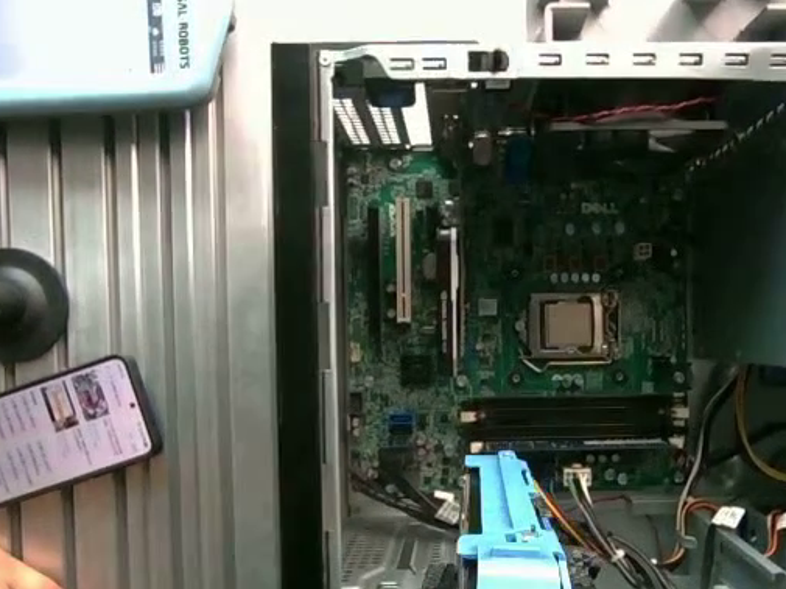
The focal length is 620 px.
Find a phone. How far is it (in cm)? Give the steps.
Position in the image: (78, 424)
Edge pixels: (37, 382), (70, 482)
Apparent span = √((70 − 37)² + (482 − 382)²) = 105 px
True span ≈ 7.6 cm
Depth = focal length × true span / apparent span = 620 × 7.6 / 105 = 44.9 cm
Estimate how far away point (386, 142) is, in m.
0.420
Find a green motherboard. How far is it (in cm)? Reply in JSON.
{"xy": [497, 287], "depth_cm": 44.1}
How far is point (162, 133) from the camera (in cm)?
45.0
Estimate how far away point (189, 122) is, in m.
0.449
